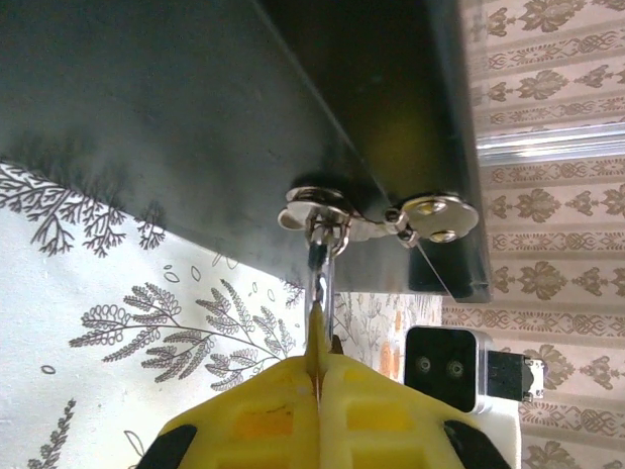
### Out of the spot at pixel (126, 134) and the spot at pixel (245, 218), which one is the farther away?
The spot at pixel (245, 218).

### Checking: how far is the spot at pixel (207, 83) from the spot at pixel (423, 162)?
Approximately 3.6 centimeters.

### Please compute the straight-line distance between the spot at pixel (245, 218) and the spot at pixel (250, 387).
Approximately 4.5 centimeters.

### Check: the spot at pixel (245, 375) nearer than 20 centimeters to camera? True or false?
True.

